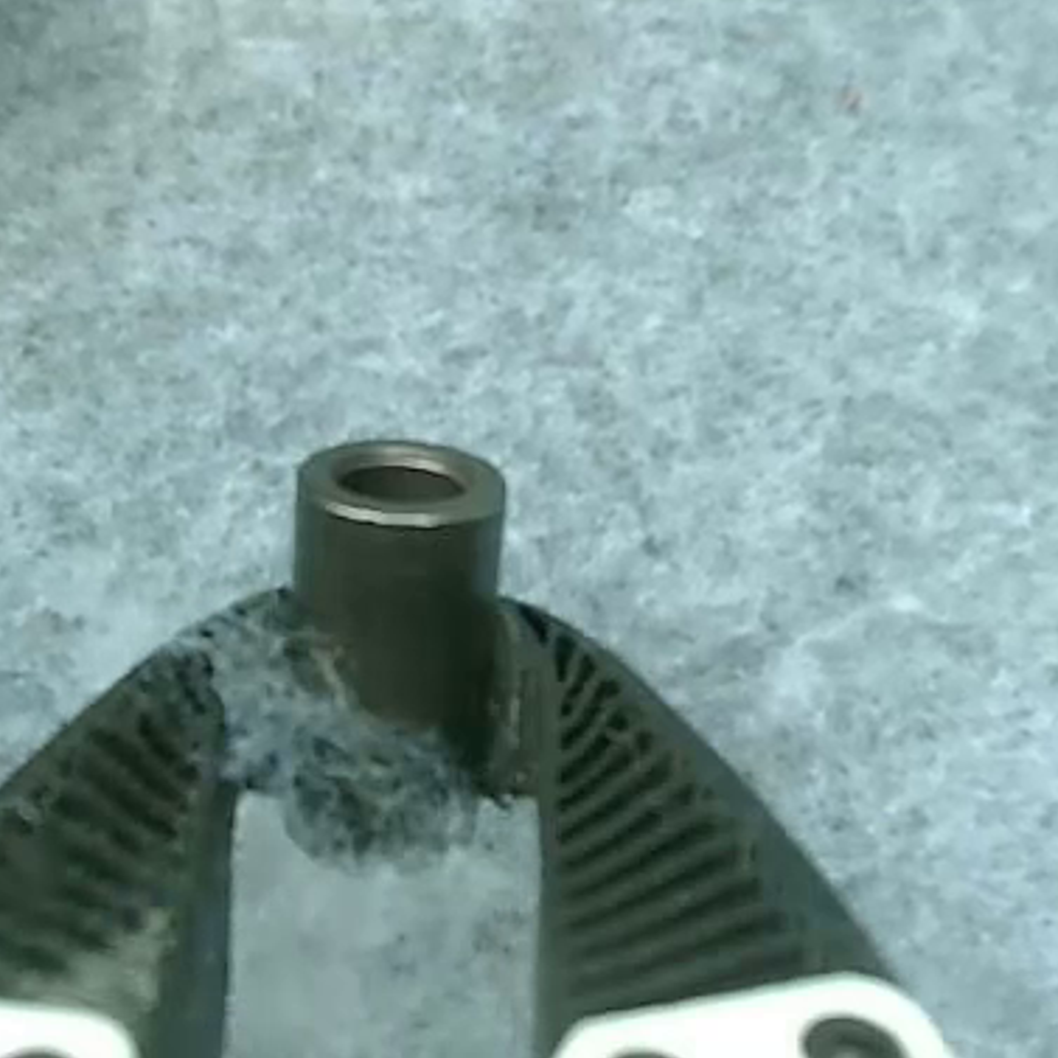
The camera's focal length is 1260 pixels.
The length of the dark sleeve at [399, 531] is about 25 millimeters.
The dark sleeve at [399, 531] lies at roughly 102 millimeters from the camera.
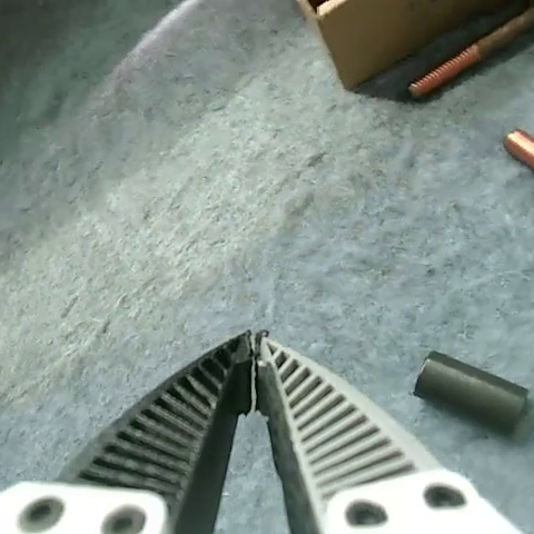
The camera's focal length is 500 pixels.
The loose black sleeve at [471, 392] lies at roughly 170 millimeters from the camera.
